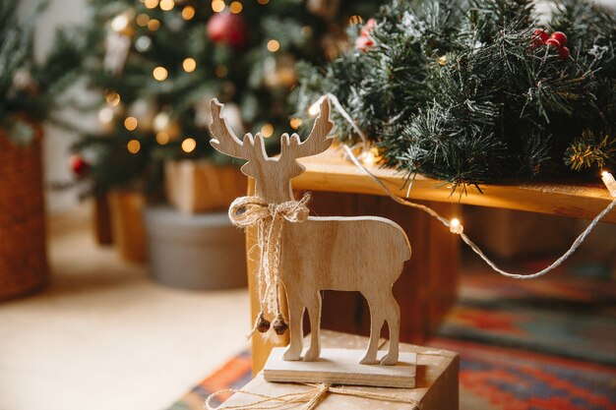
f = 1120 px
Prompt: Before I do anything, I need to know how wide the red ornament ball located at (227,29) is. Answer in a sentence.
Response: It measures about 6.4 cm.

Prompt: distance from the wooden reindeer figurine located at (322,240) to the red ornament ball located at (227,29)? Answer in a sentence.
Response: I get 66.1 cm.

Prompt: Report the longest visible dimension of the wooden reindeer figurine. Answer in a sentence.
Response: That's around 31.9 cm.

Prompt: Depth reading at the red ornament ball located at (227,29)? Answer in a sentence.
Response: The camera is 170.2 cm from the red ornament ball located at (227,29).

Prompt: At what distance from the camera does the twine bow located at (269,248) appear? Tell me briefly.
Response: 112.5 cm, roughly.

